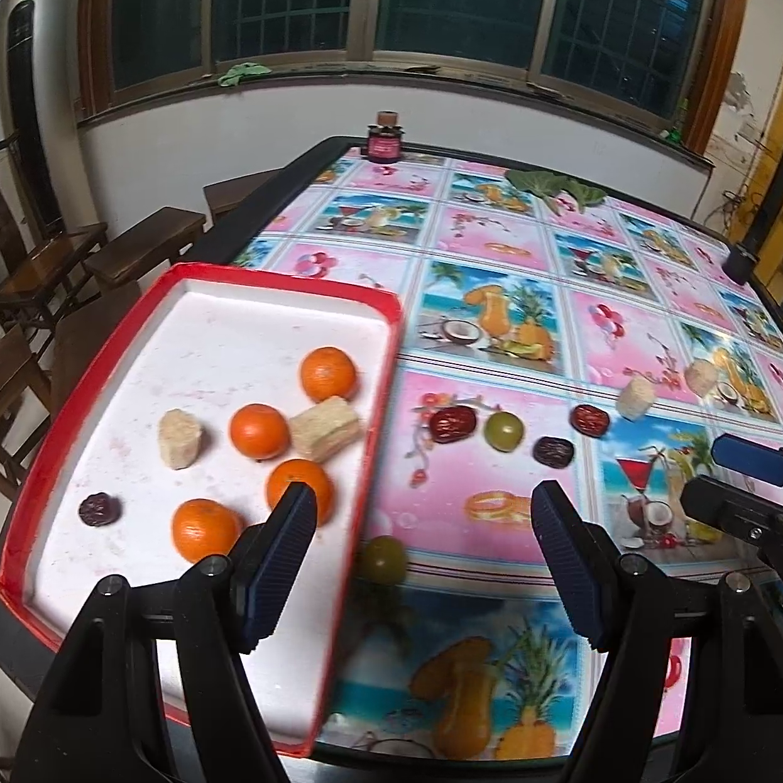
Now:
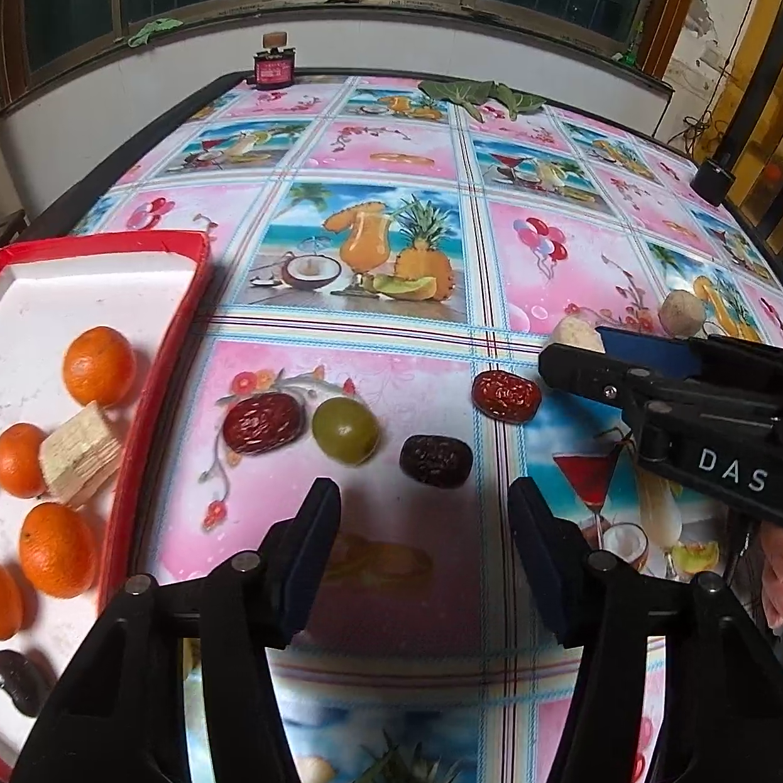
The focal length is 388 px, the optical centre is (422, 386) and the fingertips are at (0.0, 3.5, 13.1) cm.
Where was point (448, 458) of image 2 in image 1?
[563, 452]
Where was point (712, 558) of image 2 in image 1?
[716, 533]
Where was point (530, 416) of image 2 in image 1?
[603, 434]
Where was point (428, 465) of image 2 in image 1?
[551, 455]
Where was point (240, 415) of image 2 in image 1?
[441, 417]
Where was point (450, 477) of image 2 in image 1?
[563, 462]
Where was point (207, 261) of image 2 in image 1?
[401, 316]
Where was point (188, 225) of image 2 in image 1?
[359, 282]
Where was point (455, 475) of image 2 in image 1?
[565, 460]
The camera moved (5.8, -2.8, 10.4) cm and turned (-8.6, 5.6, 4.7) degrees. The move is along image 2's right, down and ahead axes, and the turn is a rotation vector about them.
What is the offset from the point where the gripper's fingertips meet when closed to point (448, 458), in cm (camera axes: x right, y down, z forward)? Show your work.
Same point in image 1: (563, 452)
Lens distortion: small
Corrected for the turn = (563, 452) rotated by (8.6, -5.6, -4.7) degrees = (522, 382)
Parallax in y = 382 − 458 = -76 px
Pixels from centre = 382 − 386 = -4 px
Depth = (focal length × move down − pixels from centre × move ahead) ÷ parallax = (388 × (-2.8) − (-4) × 10.4) ÷ (-76) = (-1086.4 − (-41.6)) ÷ (-76) = -1044.8 ÷ (-76) = 13.7 cm
Right of the camera = (x − centre x) × depth ÷ focal length = (448 − 422) × 13.7 ÷ 388 = 0.9 cm
Down from the camera = (y − centre y) × depth ÷ focal length = (458 − 386) × 13.7 ÷ 388 = 2.5 cm
Offset = (right, down, depth) − fingertips = (0.9, 2.5, 13.7) − (0.0, 3.5, 13.1) = (0.9, -1.0, 0.6) cm
Between the fingers? maybe
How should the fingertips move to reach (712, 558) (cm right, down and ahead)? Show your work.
Same point in image 1: (716, 533)
Lens distortion: noticeable, but triangulation still works here
Corrected for the turn = (716, 533) rotated by (8.6, -5.6, -4.7) degrees = (658, 442)
Parallax in y = 442 − 558 = -116 px
Pixels from centre = 442 − 386 = 56 px
Depth = (focal length × move down − pixels from centre × move ahead) ÷ parallax = (388 × (-2.8) − 56 × 10.4) ÷ (-116) = (-1086.4 − 582.4) ÷ (-116) = -1668.8 ÷ (-116) = 14.4 cm
Right of the camera ≈ 15.0 cm
Down from the camera ≈ 8.9 cm
Offset = (right, down, depth) − fingertips = (15.0, 8.9, 14.4) − (0.0, 3.5, 13.1) = (15.0, 5.4, 1.3) cm
Between the fingers? no
